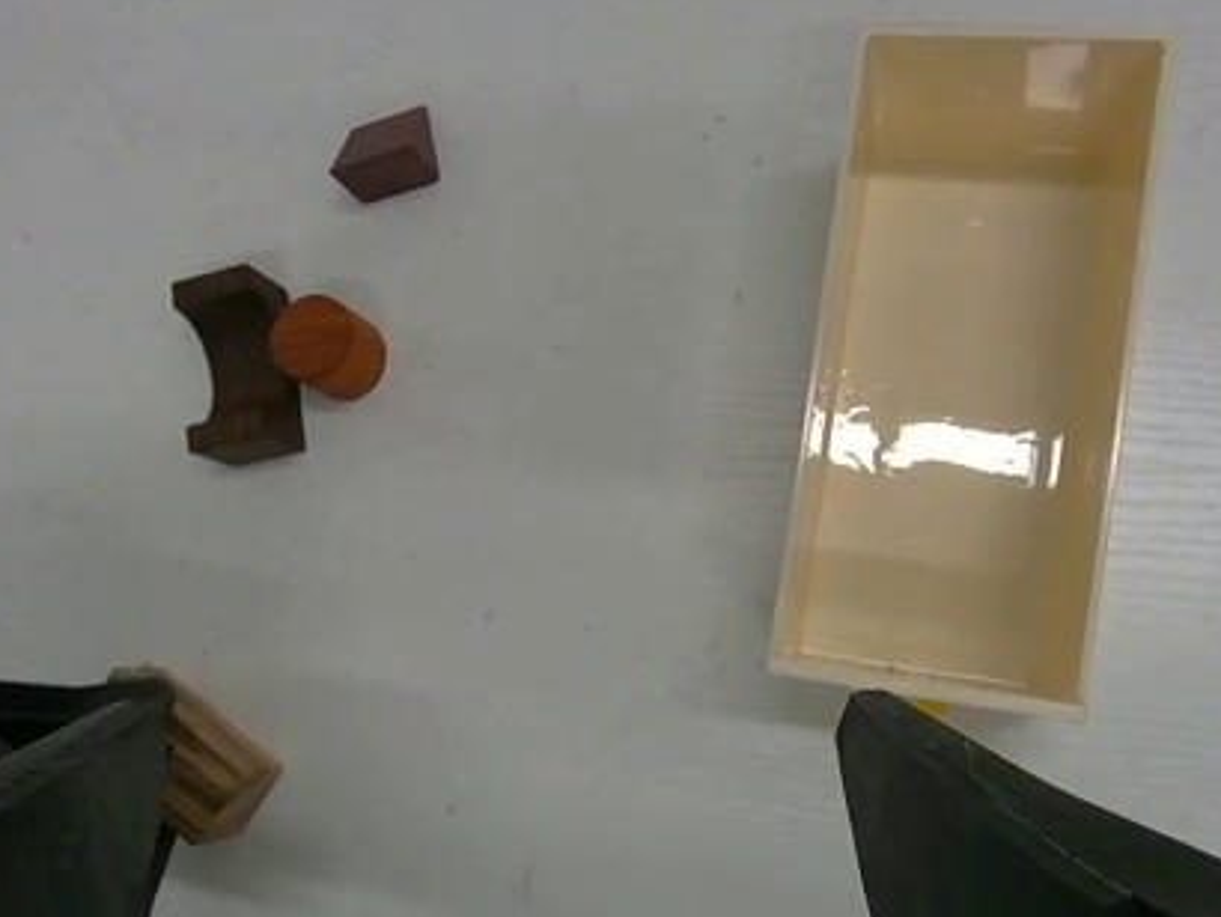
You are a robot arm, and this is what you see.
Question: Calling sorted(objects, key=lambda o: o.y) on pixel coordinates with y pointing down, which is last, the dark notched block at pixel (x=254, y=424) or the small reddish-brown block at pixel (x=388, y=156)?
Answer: The dark notched block

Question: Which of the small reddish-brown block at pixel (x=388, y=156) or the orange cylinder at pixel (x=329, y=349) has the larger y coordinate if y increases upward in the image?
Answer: The small reddish-brown block

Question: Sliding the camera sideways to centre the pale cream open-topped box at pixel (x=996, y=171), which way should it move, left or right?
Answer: Right

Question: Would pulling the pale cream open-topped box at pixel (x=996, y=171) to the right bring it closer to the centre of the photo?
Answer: No

